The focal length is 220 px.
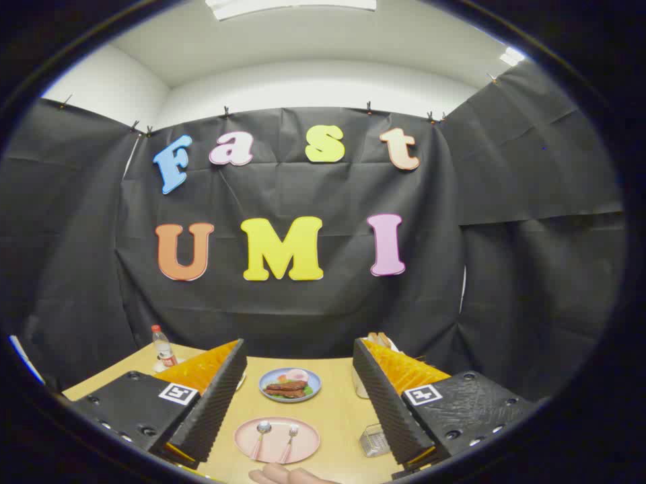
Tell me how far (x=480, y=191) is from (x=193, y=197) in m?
1.378

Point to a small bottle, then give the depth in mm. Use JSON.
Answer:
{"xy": [163, 348], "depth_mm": 483}

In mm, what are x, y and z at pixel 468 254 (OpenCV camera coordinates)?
(726, 65, 896)

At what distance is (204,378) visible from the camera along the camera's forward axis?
0.075 meters

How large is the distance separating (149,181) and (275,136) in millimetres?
759

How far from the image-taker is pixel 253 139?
94.6 cm

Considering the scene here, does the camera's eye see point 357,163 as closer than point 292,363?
No

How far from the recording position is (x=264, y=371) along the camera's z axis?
63.9 cm

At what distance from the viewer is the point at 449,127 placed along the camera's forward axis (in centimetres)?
92.4

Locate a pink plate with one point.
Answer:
(276,440)

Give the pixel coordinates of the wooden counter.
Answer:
(336,410)

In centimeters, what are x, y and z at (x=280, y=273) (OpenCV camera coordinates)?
(-18.0, 15.2, 90.0)

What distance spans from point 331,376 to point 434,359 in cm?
63.9

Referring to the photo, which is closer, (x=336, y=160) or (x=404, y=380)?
(x=404, y=380)

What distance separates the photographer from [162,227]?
2.790ft

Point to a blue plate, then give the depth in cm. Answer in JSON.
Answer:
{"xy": [290, 386], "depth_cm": 52.2}

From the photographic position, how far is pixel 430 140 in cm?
98.8

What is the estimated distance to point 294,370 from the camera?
0.632 meters

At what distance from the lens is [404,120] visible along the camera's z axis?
101.8 cm

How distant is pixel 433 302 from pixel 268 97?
5.272 ft

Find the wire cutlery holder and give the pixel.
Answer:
[373,440]

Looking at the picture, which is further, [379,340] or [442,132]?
[442,132]
